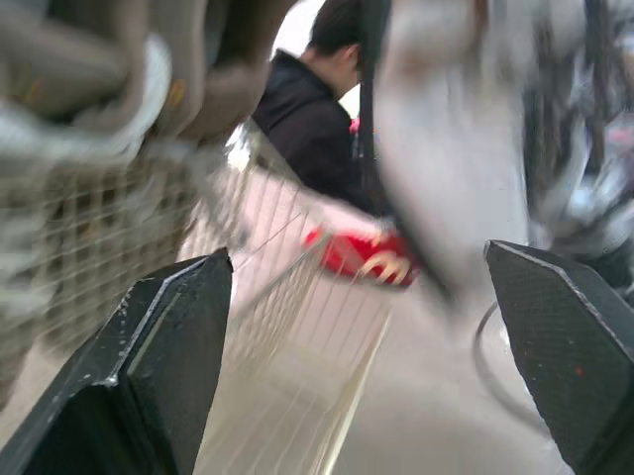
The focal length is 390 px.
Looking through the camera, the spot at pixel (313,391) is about 340 millimetres away.
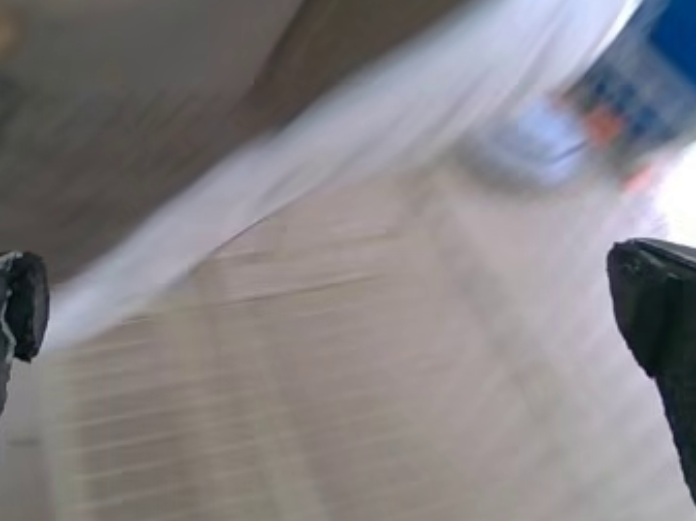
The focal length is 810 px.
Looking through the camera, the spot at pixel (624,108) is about 644 millimetres away.
